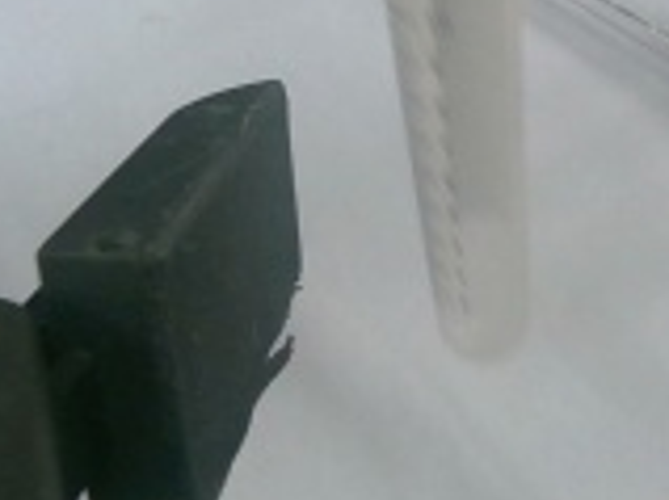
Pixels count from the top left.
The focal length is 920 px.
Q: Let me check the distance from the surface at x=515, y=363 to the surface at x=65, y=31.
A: Roughly 18.2 centimeters.
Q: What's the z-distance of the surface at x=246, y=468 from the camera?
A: Roughly 20.4 centimeters.
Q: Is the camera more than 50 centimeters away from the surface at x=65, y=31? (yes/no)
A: No.
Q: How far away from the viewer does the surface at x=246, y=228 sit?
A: Roughly 9.0 centimeters.
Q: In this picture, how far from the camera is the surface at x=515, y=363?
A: Roughly 20.4 centimeters.
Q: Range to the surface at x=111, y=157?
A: Roughly 26.4 centimeters.
